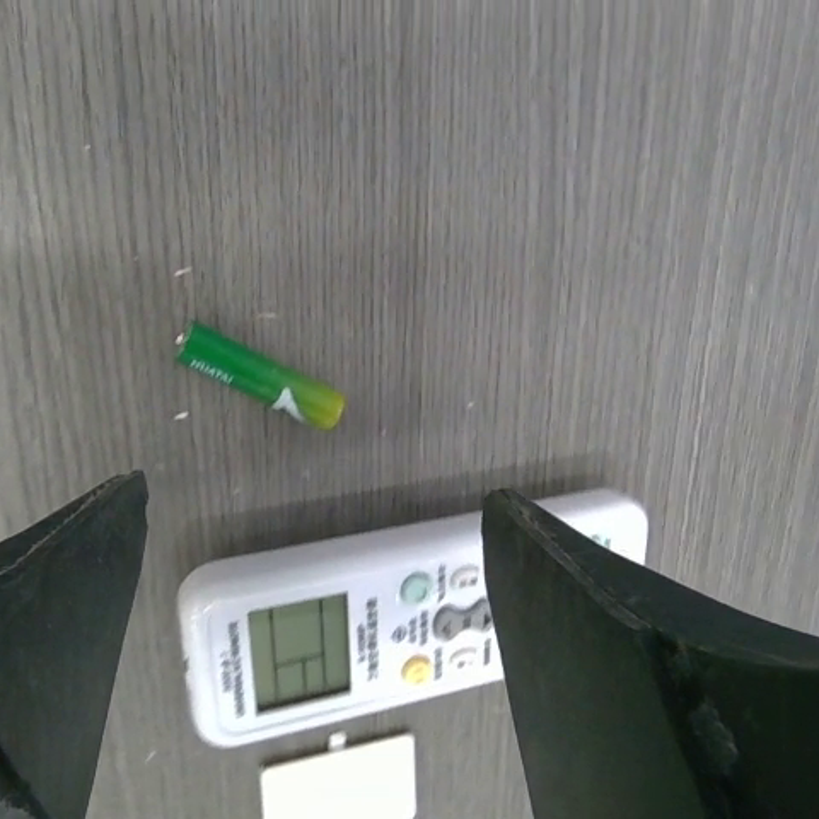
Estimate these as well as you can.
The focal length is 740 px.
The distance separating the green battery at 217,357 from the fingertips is 5 cm.
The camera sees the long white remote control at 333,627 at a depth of 19 cm.
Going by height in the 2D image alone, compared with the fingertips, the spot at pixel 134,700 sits lower.
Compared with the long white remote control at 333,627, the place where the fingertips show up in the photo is higher.
